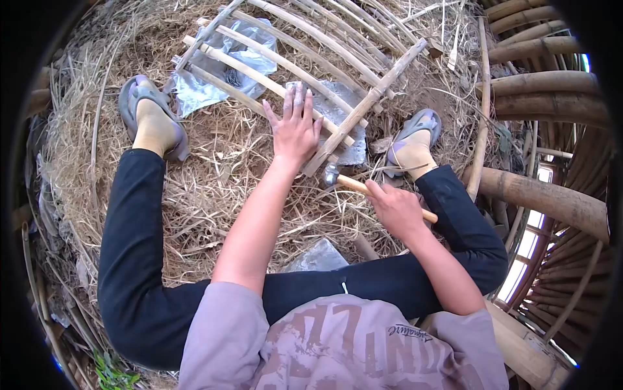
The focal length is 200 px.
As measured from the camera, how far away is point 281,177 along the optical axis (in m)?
0.36

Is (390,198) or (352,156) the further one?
(352,156)

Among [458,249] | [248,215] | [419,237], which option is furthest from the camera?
[458,249]

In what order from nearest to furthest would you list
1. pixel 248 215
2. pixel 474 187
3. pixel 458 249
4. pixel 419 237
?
pixel 248 215 → pixel 419 237 → pixel 458 249 → pixel 474 187

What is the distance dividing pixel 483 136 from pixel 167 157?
0.96 meters

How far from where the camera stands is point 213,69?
378 millimetres

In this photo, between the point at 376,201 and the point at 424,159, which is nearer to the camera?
the point at 376,201

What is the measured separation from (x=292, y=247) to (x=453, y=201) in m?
0.47

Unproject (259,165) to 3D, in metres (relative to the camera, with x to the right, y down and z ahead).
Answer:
(-0.150, -0.092, 0.499)

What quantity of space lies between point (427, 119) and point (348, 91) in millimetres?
281

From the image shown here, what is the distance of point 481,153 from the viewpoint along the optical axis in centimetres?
48.6

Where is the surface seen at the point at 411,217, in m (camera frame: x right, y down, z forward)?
(0.179, 0.030, 0.347)

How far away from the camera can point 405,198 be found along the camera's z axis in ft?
1.16

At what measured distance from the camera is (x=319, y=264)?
0.53 m

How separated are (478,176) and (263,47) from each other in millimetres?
709

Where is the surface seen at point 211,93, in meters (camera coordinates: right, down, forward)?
(-0.253, -0.258, 0.379)

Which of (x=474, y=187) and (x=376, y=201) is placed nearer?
(x=376, y=201)

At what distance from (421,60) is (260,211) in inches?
28.87

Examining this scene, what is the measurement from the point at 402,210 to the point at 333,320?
0.23 meters

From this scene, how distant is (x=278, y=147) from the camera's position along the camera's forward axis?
40.4cm

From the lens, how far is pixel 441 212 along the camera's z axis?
44.3 centimetres

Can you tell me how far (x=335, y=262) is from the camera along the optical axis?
0.54 metres

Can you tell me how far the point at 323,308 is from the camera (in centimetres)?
25.2
